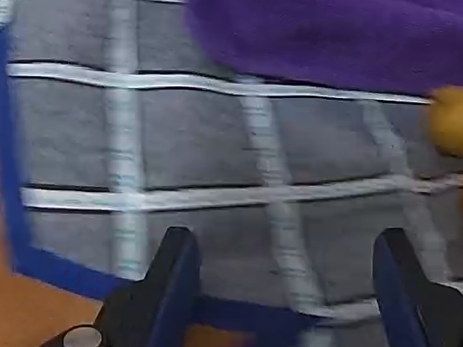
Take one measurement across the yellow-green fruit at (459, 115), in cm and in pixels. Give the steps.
True span ≈ 2.4 cm
Opposite edges: (459, 86), (459, 156)
Apparent span = 156 − 86 = 70 px
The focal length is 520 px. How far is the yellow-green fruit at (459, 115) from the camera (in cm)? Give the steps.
Depth = focal length × true span / apparent span = 520 × 2.4 / 70 = 17.8 cm
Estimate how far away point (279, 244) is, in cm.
13.4
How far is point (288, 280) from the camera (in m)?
0.128
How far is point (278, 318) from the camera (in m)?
0.120
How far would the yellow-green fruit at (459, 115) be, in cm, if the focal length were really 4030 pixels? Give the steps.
Depth = focal length × true span / apparent span = 4030 × 2.4 / 70 = 138.2 cm
